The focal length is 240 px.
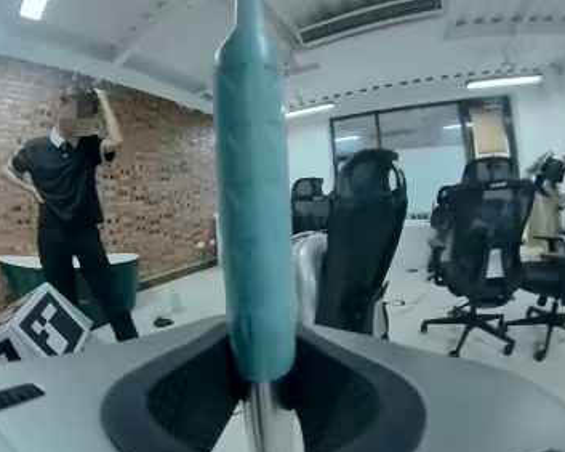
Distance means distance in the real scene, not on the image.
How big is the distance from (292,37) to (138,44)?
166.8 cm

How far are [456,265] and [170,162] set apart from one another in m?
3.128

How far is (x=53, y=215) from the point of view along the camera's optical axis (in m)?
0.959

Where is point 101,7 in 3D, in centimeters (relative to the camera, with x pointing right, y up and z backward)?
(-159.2, 189.0, -127.7)

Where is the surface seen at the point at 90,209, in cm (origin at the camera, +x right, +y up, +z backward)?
(-100.6, 6.7, -105.3)

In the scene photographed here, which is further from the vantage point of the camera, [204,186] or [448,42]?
[204,186]

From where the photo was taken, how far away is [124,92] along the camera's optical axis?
2151 millimetres

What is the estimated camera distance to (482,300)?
1132 millimetres

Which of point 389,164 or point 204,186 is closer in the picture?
point 389,164

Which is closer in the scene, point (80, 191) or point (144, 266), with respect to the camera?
point (80, 191)

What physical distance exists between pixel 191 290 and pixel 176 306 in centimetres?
56.6

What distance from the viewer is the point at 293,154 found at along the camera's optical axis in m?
4.814

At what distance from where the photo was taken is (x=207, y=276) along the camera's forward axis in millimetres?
3149

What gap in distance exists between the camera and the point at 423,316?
70.22 inches

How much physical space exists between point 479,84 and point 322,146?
289.0 centimetres

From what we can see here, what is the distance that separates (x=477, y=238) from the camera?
1165 millimetres

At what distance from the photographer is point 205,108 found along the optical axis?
322.8 cm
